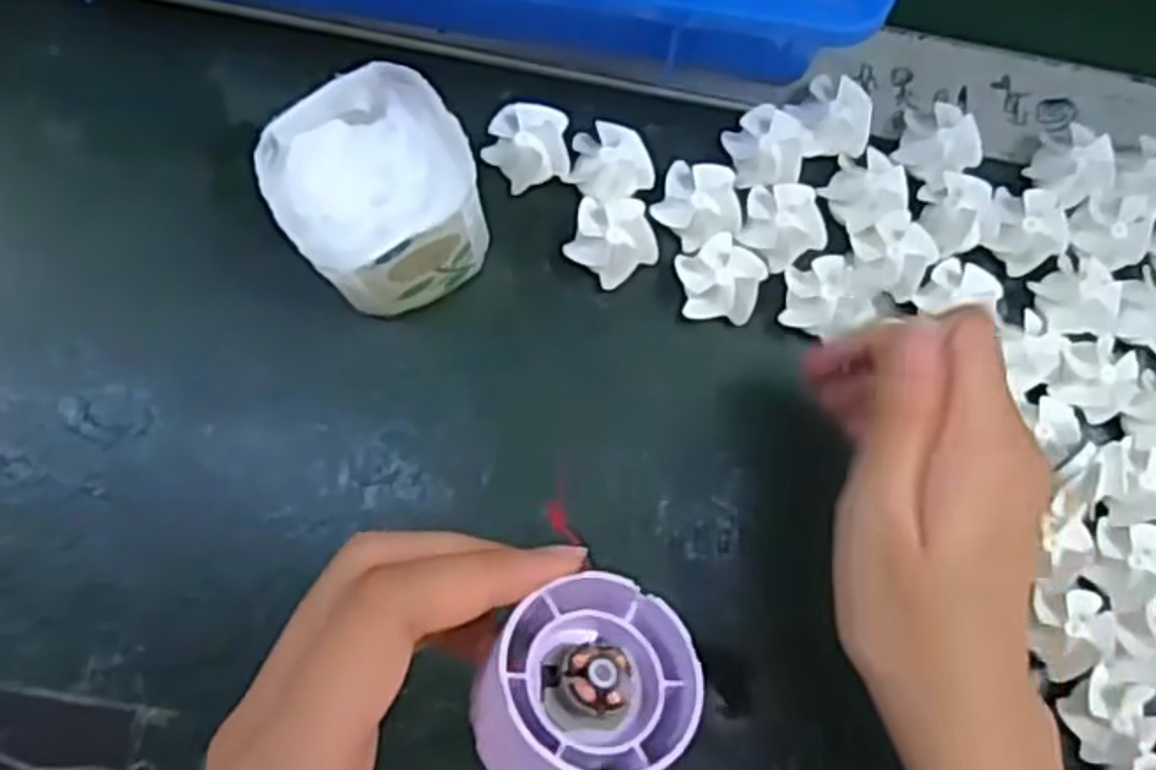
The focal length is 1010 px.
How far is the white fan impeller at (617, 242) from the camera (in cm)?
39.1
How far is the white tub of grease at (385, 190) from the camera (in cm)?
36.4
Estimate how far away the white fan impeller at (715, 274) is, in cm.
39.0
